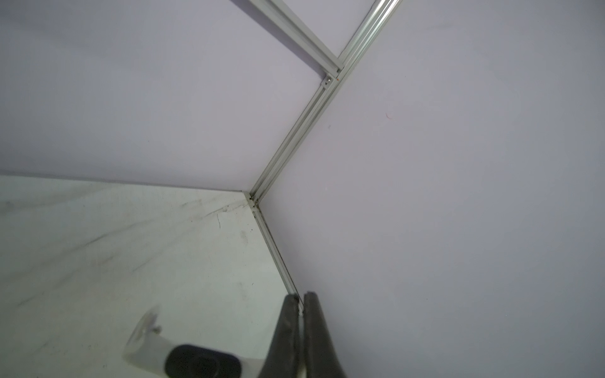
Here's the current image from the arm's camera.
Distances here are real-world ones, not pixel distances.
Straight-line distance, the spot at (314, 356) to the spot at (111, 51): 418 mm.
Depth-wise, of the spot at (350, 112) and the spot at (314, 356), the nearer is the spot at (314, 356).
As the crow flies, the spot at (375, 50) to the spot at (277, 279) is 511 mm.
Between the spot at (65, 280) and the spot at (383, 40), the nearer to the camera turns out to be the spot at (65, 280).
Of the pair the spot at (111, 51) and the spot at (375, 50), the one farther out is the spot at (375, 50).
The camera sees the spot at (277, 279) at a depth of 477 mm.
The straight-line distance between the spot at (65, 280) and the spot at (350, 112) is 536 mm.
